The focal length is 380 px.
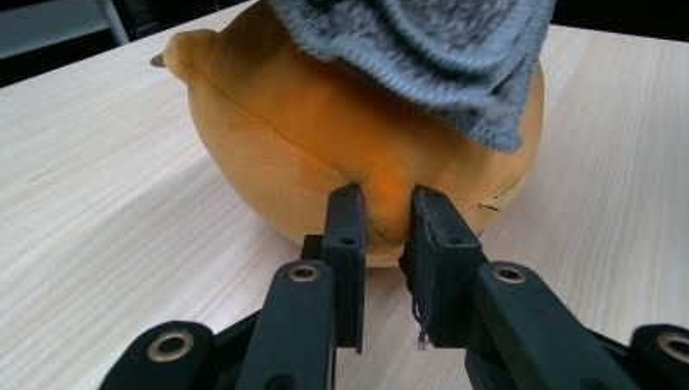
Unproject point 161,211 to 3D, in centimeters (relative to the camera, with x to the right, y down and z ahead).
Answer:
(-9.7, 0.9, 20.1)

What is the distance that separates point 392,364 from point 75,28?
2040mm

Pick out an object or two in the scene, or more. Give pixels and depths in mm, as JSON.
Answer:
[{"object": "cloth", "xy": [436, 44], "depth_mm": 89}, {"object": "plush toy", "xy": [332, 121], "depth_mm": 99}]

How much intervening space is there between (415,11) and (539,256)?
0.125 m

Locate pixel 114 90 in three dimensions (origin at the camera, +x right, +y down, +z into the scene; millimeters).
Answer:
(-194, -88, 320)

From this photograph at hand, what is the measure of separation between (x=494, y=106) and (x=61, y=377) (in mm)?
172

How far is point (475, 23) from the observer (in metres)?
0.091

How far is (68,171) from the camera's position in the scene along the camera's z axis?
23.3cm

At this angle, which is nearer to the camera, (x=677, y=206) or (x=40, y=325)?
(x=40, y=325)

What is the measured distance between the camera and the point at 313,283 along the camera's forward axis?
0.211 ft

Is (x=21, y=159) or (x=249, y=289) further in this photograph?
(x=21, y=159)

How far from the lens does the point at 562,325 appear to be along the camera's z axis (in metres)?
0.055

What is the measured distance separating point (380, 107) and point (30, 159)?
0.852 ft

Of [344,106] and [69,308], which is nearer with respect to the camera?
[344,106]

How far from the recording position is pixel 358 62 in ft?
0.295

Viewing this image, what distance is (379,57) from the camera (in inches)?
3.54

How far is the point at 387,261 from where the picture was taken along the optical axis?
0.352 ft

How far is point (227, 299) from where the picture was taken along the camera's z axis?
0.158m
